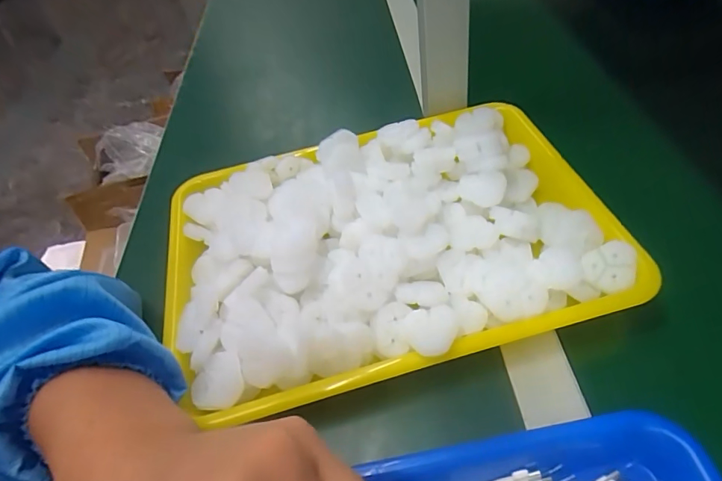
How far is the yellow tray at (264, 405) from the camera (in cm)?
35.4
